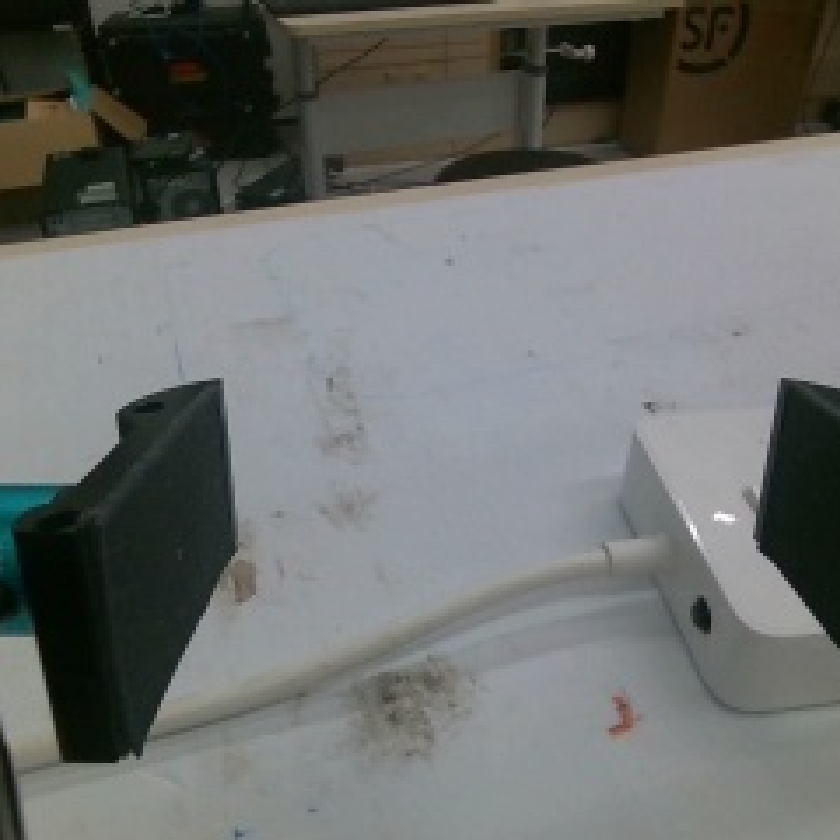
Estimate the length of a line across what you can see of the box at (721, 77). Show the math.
Physical span ≈ 58.5 cm
Endpoints: (628, 77), (806, 77)
Span in pixels = 806 - 628 = 178 px
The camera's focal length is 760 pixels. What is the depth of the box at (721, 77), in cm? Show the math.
Depth = focal length * physical span / span in pixels = 760 * 58.5 / 178 = 249.8 cm
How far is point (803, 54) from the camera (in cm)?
247.9
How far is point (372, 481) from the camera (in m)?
0.264
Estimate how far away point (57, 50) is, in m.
2.589
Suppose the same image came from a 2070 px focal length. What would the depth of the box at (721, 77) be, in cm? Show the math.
Depth = focal length * physical span / span in pixels = 2070 * 58.5 / 178 = 680.3 cm
